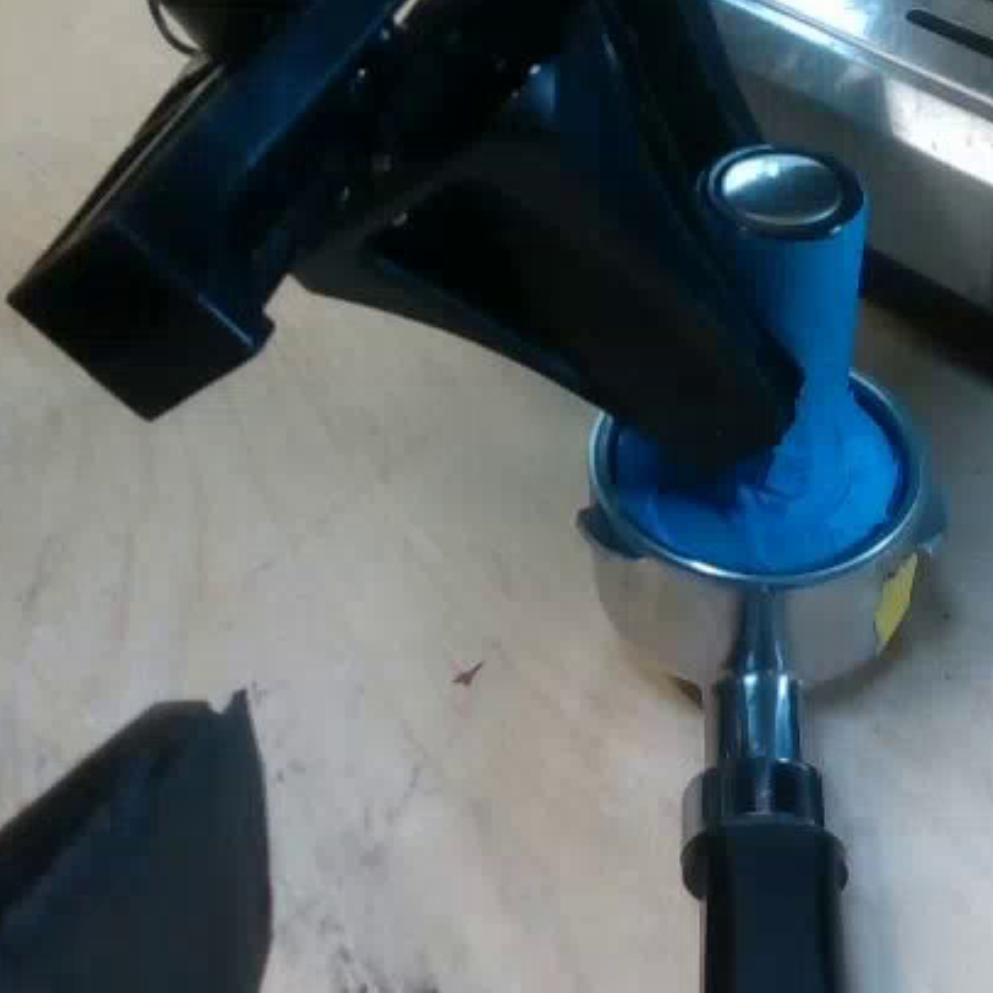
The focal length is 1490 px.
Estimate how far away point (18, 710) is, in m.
0.29
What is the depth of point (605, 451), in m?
0.24
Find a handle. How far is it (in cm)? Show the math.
Pixel: (766, 876)
Endpoints: (705, 904), (837, 904)
Size in pixels = 837 - 705 = 132 px
Actual size ~ 1.9 cm
Distance from the camera = focal length * actual size / size in pixels = 1490 * 1.9 / 132 = 21.4 cm
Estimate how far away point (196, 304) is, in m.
0.16
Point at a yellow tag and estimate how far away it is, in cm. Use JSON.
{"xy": [896, 590], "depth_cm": 25.2}
